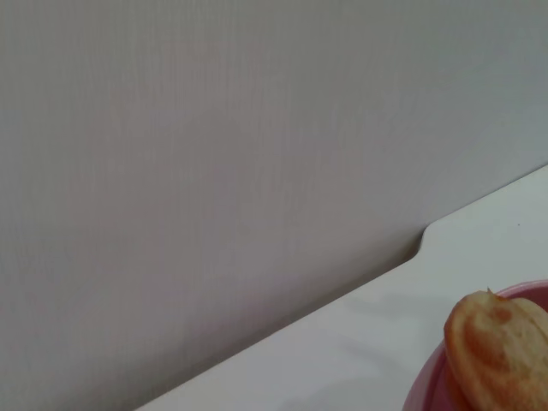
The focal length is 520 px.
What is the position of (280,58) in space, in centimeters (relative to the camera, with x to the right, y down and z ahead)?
(0.6, -7.9, 27.6)

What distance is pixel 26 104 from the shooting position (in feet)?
0.684

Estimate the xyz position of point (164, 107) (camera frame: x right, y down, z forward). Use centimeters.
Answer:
(-4.9, -4.8, 24.9)

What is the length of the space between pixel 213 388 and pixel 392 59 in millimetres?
242

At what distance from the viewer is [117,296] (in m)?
0.298

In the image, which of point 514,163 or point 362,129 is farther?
point 514,163

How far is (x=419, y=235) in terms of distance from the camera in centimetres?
50.2

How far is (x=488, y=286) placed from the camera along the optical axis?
438 mm

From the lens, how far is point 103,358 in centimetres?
31.9

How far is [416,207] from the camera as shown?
467 mm

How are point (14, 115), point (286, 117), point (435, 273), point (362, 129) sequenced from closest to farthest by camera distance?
point (14, 115) → point (286, 117) → point (362, 129) → point (435, 273)

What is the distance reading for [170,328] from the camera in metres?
0.344

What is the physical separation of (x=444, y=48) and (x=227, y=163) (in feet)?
0.594

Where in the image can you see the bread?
[501, 348]

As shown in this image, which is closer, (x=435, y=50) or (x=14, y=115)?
(x=14, y=115)

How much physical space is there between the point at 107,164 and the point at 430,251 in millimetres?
318

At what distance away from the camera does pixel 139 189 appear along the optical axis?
266 millimetres

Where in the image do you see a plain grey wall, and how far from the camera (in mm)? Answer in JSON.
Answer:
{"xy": [214, 128], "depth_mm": 274}

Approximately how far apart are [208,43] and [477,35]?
0.749 ft
